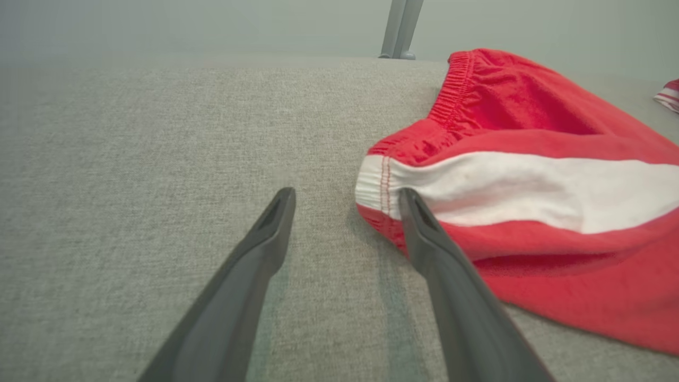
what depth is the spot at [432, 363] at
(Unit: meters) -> 0.093 meters
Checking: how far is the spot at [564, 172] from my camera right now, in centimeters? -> 11.1 centimeters
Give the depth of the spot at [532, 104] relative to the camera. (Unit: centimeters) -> 16.0 centimeters
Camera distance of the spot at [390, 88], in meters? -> 0.215 meters
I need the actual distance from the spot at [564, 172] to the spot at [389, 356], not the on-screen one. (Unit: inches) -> 4.2 inches
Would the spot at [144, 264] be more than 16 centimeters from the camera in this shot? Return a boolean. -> False
